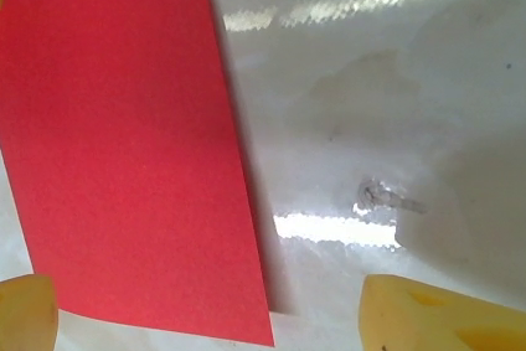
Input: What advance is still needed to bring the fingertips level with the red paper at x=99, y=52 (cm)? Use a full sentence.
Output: The forward distance from the fingertips along the tool axis to the red paper at x=99, y=52 is 6.0 cm.
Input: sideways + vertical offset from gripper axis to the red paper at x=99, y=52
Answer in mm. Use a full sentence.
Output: Aligning the claw with the red paper at x=99, y=52 in the gripper frame takes 30 mm left and 29 mm up.
